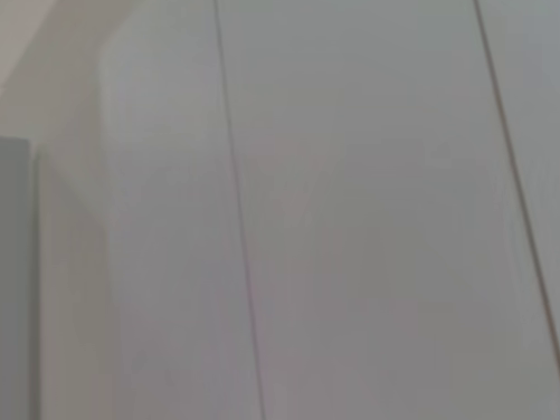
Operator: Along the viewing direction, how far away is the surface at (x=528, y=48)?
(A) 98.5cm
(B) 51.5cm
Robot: B
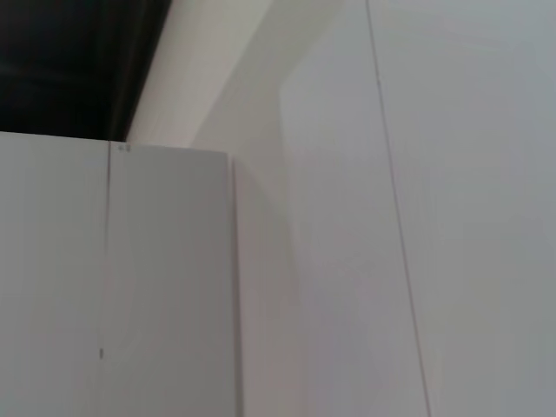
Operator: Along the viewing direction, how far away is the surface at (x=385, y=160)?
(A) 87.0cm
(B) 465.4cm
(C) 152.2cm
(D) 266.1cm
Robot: A
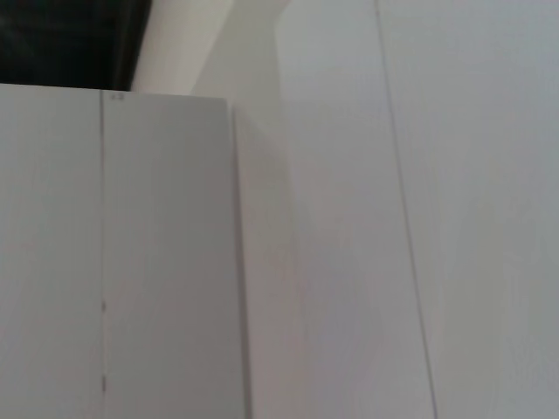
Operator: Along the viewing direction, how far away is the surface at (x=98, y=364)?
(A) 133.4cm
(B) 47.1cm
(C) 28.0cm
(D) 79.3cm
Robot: A
